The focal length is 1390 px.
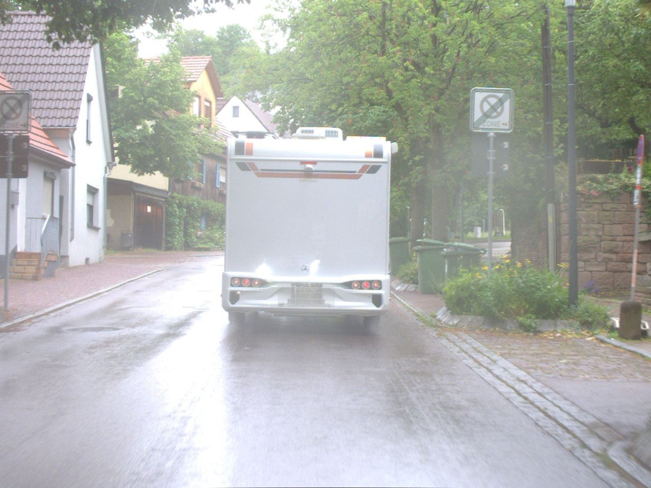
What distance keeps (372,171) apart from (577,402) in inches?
263

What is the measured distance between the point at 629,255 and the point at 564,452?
20.7m

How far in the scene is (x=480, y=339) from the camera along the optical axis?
60.3 feet

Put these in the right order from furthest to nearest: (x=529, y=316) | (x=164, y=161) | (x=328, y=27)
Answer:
(x=164, y=161) > (x=328, y=27) > (x=529, y=316)

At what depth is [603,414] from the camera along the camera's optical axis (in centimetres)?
1127

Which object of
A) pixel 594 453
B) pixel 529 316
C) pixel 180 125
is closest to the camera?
pixel 594 453

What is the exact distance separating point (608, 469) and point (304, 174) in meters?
9.94

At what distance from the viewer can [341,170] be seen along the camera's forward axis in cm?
1819

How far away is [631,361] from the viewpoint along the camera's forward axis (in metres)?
15.9

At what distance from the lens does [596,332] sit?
19159 millimetres

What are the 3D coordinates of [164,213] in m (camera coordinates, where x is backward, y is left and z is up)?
(-60.74, 7.03, 1.32)

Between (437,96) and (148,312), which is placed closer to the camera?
(148,312)

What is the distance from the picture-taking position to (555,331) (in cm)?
1928

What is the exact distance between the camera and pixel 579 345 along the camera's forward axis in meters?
17.9

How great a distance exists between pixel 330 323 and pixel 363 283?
2.18ft

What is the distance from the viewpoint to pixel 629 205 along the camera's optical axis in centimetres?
2944

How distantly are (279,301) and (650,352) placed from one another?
15.7 feet

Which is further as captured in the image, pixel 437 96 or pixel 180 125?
pixel 180 125

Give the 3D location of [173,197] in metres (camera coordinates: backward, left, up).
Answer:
(-61.92, 6.74, 2.05)

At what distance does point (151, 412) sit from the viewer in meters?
11.1

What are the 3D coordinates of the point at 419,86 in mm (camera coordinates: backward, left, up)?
(-29489, -1983, 3310)

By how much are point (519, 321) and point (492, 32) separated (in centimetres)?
1245

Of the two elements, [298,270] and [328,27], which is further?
[328,27]
